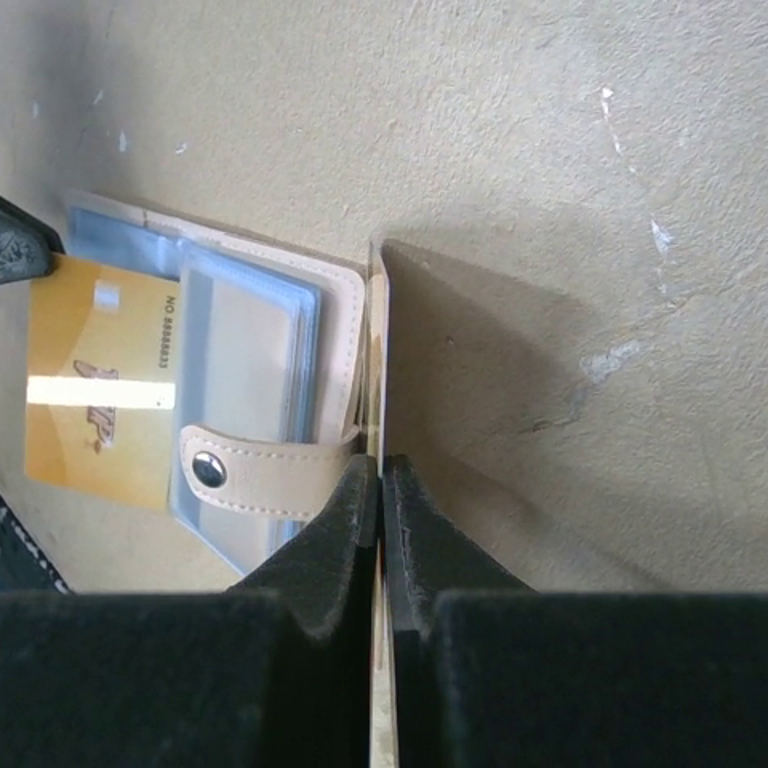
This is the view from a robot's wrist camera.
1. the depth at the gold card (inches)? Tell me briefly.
Roughly 8.8 in from the viewpoint.
